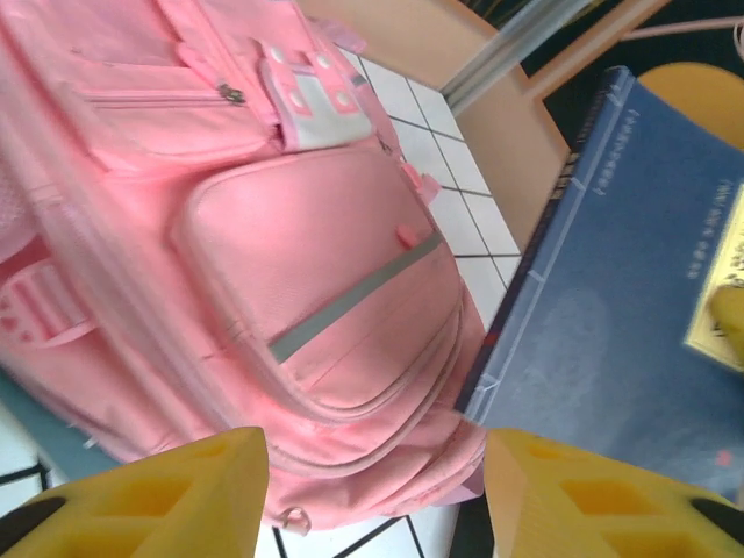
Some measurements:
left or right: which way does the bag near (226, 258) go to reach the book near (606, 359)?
right

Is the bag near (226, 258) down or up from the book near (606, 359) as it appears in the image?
up

